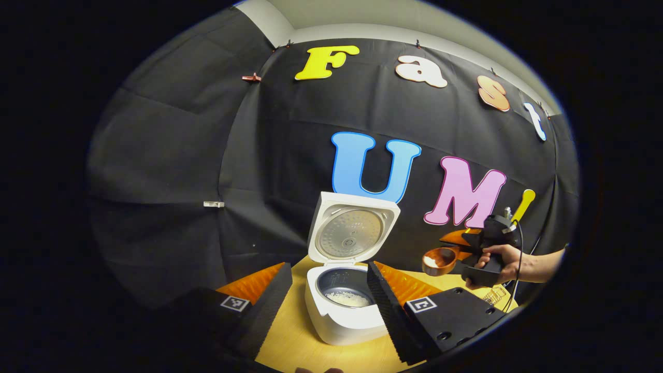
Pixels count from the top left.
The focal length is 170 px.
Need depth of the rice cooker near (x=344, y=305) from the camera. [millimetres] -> 279 mm
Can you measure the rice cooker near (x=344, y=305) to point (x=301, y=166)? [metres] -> 0.577 m
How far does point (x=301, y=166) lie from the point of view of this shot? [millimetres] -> 668 mm
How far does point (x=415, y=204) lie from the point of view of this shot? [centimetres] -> 56.9 cm
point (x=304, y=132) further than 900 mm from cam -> No
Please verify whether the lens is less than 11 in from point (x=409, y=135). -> No
